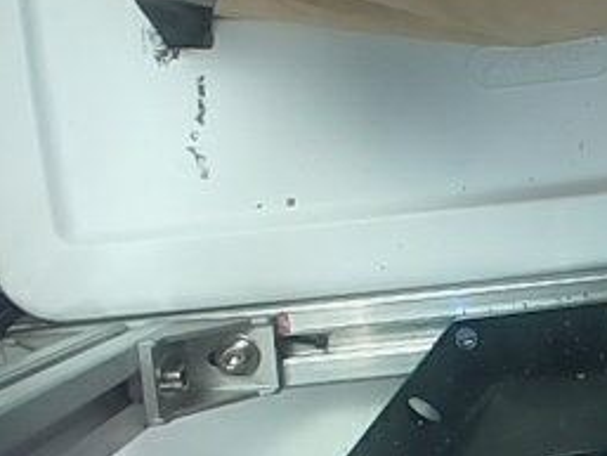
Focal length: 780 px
deeper of the spot at pixel 527,24 and the spot at pixel 298,324	spot at pixel 298,324
the spot at pixel 589,279 depth (from camera) (inches)	11
3D distance between the spot at pixel 209,310 and the spot at pixel 527,24 (inches)	7
est. distance the spot at pixel 371,109 to the spot at pixel 119,220 (inches)	4
straight-line distance the spot at pixel 589,279 to the spot at pixel 239,313 (inches)	5
the spot at pixel 239,313 depth from viewpoint (inches)	12
